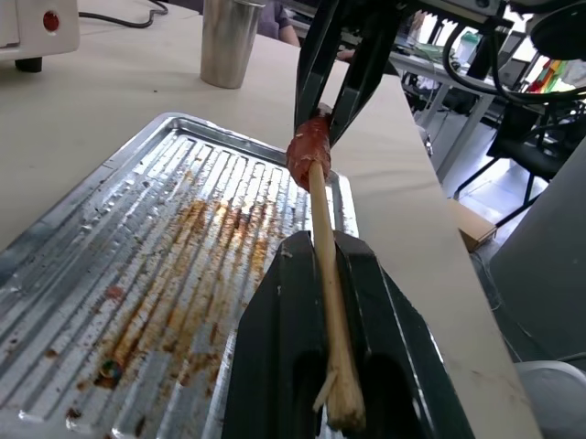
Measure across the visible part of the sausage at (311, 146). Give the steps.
Actual size ≈ 1.7 cm
Edge pixels: (288, 146), (330, 147)
Apparent size = √((330 - 288)² + (147 - 146)²) = 42 px
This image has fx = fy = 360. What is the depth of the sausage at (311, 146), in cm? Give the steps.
Depth = focal length · actual size / apparent size = 360 · 1.7 / 42 = 14.6 cm
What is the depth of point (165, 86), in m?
0.36
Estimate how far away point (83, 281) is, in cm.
14.0
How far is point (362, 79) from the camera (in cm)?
15.0
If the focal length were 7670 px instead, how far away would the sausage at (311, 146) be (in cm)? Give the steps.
Depth = focal length · actual size / apparent size = 7670 · 1.7 / 42 = 310.5 cm
